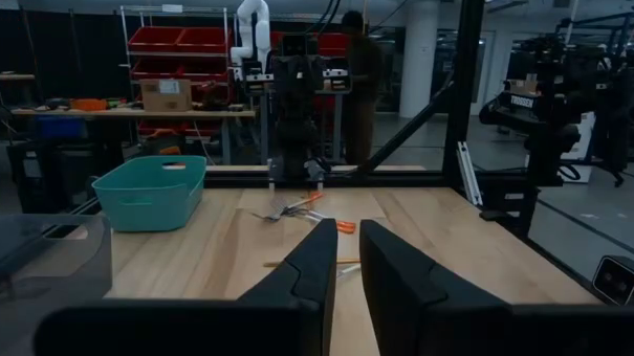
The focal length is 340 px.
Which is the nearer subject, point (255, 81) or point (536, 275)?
point (536, 275)

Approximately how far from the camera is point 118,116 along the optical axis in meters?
2.661

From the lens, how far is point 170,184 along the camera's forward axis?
2.297 ft

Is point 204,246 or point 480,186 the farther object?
point 480,186

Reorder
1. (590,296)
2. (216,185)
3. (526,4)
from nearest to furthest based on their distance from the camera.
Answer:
1. (590,296)
2. (216,185)
3. (526,4)

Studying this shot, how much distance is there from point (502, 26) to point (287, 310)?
557.1 centimetres

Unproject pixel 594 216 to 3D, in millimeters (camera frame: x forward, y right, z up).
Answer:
(2731, 2288, -316)

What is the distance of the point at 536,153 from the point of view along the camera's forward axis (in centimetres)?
79.5

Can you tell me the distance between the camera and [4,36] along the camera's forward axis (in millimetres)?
3605

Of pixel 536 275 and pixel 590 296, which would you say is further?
pixel 536 275

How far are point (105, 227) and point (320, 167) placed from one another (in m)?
0.467

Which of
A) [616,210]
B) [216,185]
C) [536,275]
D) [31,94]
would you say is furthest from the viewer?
[31,94]

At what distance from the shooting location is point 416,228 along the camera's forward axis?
0.578 m

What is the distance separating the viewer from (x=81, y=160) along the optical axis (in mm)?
2589

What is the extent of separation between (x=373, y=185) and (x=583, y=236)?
245.3cm

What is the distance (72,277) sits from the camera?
0.339 m

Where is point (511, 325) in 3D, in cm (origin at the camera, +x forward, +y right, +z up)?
(3.6, 2.1, -1.6)

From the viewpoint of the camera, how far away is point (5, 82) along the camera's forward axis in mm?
3297

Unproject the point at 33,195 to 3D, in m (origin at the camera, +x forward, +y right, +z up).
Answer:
(2.637, -2.205, -0.135)

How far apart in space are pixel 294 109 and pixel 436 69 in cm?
497.6

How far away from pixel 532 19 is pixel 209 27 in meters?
4.207

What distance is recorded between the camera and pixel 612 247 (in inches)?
88.12

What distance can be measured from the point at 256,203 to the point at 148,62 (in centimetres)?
362.2
